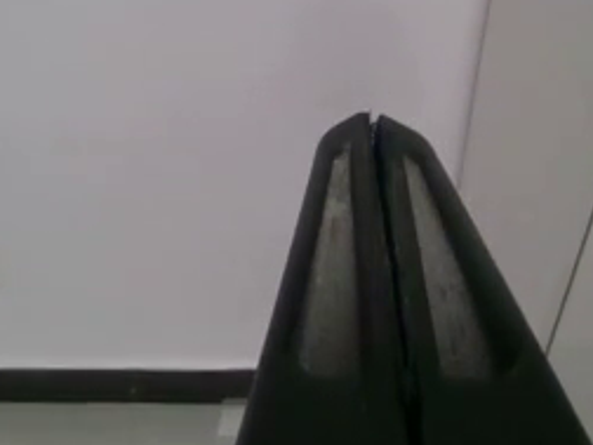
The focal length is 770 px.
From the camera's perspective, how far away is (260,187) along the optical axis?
2.225 feet

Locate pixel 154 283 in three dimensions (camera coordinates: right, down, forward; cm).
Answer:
(-14.0, 5.9, 76.7)

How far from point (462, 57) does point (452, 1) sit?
50 millimetres

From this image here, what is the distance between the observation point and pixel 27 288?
2.540 feet

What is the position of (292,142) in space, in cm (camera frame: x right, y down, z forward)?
(-0.3, -6.7, 64.2)

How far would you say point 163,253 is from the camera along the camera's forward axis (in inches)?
29.02

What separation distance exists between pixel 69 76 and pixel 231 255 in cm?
23.3

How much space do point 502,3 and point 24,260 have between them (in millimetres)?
497

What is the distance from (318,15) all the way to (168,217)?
245 millimetres

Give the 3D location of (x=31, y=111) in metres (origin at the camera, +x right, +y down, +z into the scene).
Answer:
(-0.214, -0.090, 0.623)

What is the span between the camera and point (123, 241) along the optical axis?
0.725 meters

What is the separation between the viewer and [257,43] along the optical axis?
577mm

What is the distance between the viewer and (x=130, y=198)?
2.258 feet

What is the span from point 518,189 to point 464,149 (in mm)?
161

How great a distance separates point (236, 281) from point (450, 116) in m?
0.273

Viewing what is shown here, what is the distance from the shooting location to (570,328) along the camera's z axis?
1.372ft

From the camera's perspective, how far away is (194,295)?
77.8cm

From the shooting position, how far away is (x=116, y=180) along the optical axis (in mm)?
673
